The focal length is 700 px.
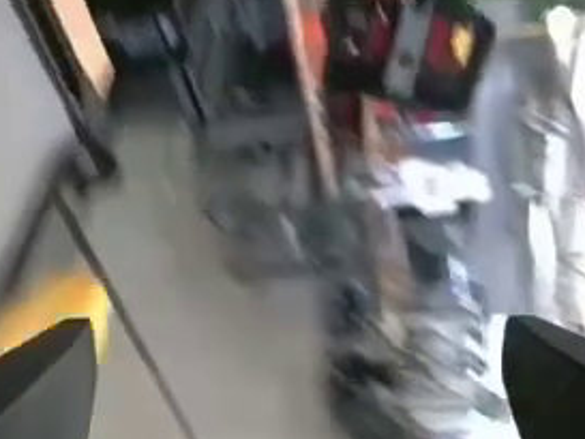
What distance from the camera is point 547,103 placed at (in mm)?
4608

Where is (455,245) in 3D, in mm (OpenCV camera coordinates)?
(1040, 167, 4605)

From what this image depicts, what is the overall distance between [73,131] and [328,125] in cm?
313.9

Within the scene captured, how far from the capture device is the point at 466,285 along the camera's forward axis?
4599 millimetres

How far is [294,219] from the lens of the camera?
409.4cm

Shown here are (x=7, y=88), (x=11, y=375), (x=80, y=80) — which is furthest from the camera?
(x=80, y=80)

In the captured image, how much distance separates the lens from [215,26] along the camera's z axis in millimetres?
2722

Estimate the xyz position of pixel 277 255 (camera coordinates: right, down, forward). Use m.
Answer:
(-0.107, 0.230, 4.389)

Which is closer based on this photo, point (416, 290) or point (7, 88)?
point (7, 88)

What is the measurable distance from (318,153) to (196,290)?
0.997 m

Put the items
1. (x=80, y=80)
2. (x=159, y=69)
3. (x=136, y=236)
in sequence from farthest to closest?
(x=136, y=236), (x=159, y=69), (x=80, y=80)

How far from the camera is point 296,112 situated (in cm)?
386.3

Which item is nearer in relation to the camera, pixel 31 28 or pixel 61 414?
pixel 61 414

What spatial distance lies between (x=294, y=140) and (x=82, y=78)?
320.4 centimetres

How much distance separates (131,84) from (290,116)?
153.7 cm

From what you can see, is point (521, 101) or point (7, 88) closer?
point (7, 88)

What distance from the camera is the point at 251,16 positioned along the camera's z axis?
3.721 m

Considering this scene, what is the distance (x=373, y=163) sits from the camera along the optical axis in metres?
4.042

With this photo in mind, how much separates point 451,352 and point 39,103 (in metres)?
4.219

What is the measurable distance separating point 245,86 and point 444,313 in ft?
6.514

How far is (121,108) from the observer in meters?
2.495

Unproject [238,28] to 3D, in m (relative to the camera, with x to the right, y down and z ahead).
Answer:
(-0.299, -1.033, 3.747)

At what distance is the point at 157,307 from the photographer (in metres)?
3.221
